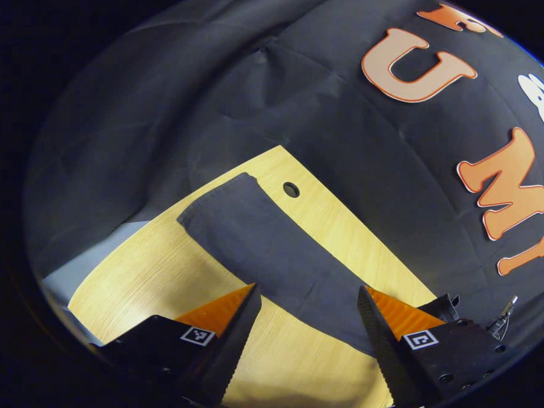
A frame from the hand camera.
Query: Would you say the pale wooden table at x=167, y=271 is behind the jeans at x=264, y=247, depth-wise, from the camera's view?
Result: no
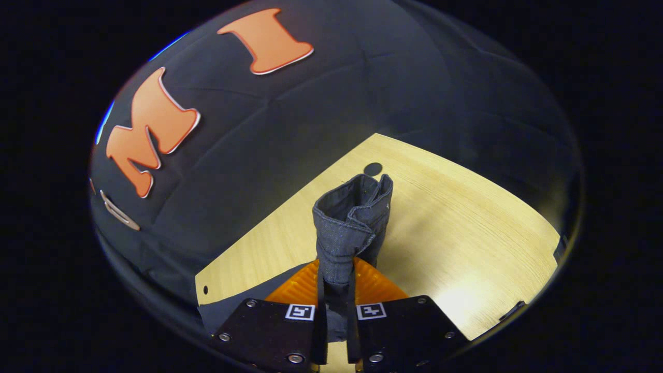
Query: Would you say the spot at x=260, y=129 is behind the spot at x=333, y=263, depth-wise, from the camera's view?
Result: yes
